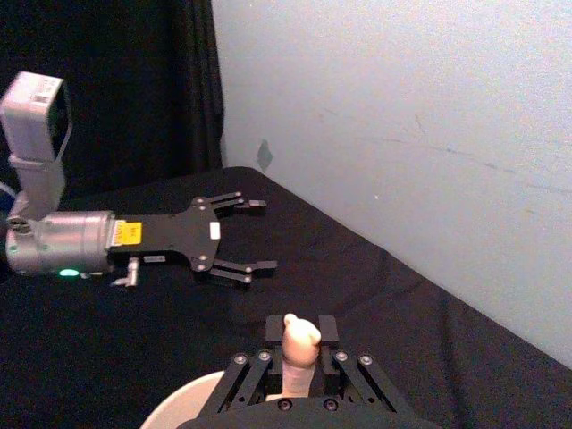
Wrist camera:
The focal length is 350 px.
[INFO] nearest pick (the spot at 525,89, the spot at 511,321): spot at 525,89
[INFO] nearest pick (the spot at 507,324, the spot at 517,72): spot at 517,72
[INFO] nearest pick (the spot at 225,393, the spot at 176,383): spot at 225,393
